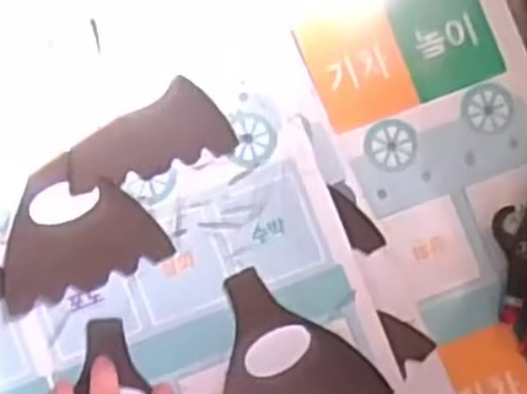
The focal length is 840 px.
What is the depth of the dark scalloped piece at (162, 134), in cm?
60.1
